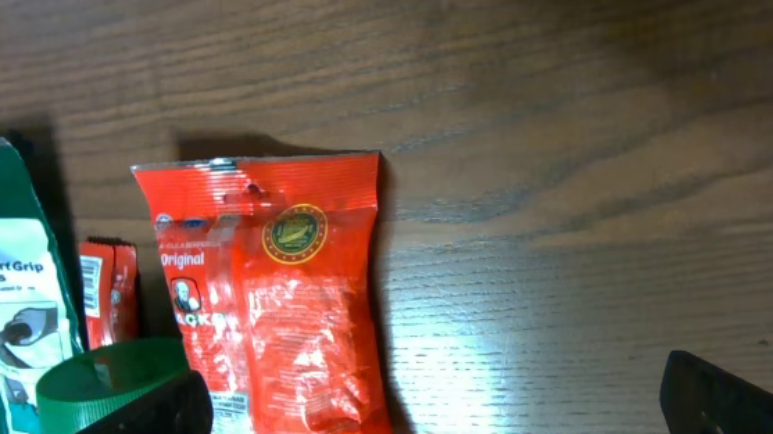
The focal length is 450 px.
### Relative to where the hand is now, is the red snack bag at (108, 261) left or right?
left

### how much to nudge the hand left or right for the mint-green packet at (31, 322)
Measure in mm. Positive means right.
-220

### How deep is the red snack bag at (108, 261) relative to the fingertips, in the gripper's pointing direction, in mm?
141

### Robot, how far forward along the tool axis is the mint-green packet at (31, 322) from your fingertips, in mm?
133

